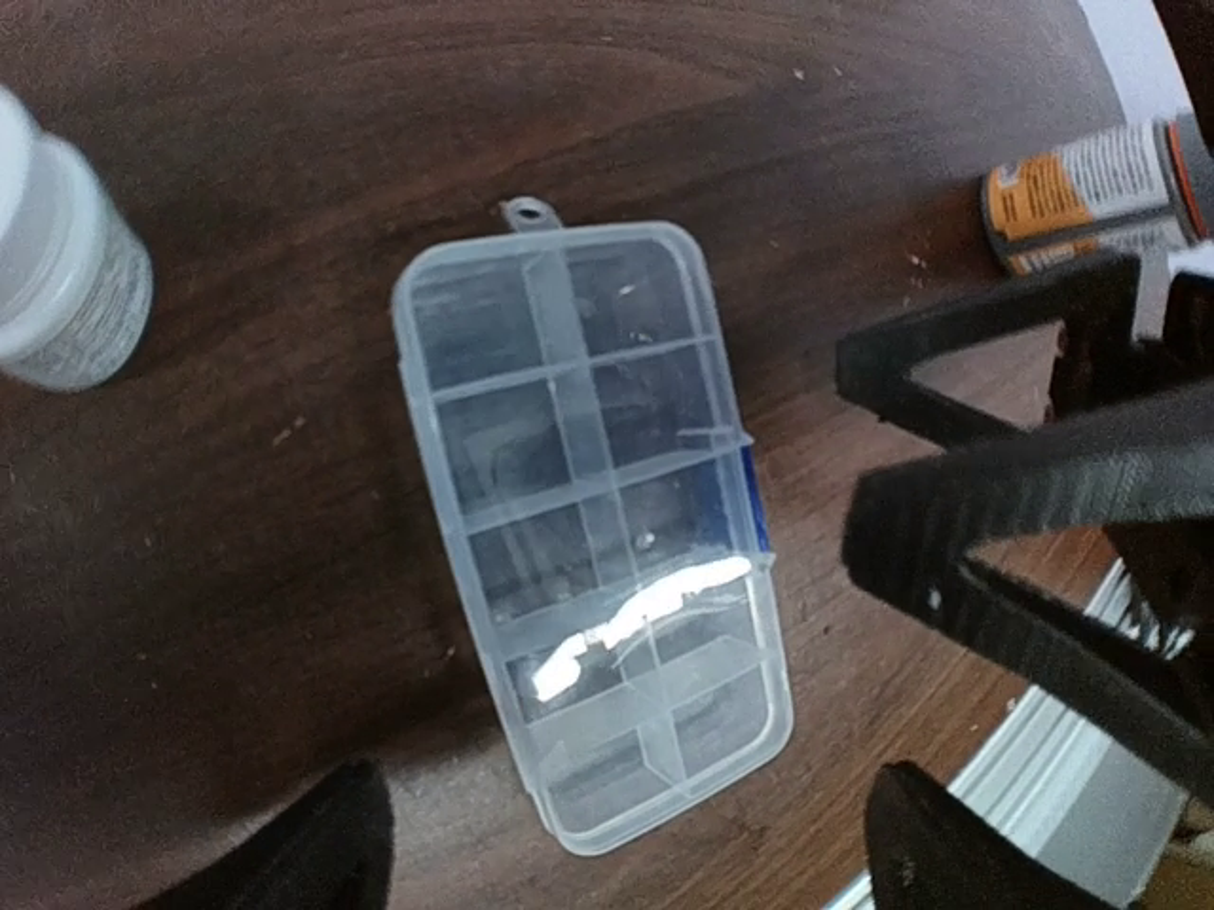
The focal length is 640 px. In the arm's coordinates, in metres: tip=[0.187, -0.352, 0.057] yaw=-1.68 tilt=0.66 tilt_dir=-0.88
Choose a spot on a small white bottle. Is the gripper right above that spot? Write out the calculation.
Small white bottle: at (78, 311)
Going straight down, the gripper lands at: (538, 723)
Gap right in the image ≈ -0.084 m
Gap up in the image ≈ 0.075 m
Image right, in the arm's axes = (cos(yaw), sin(yaw)) = (cos(-1.68), sin(-1.68)) = (-0.109, -0.994)
Image up, in the arm's axes = (-sin(yaw), cos(yaw)) = (0.994, -0.109)
Move = gap right × image right + gap up × image up = -0.084 × (-0.109, -0.994) + 0.075 × (0.994, -0.109) = (0.084, 0.075) m
New position = tip + move = (0.187, -0.352) + (0.084, 0.075) = (0.271, -0.277) m
Length of the move = √(0.084² + 0.075²) = 0.113 m
Lined up (within 0.02 m)? 0.113 ≥ 0.02, so no
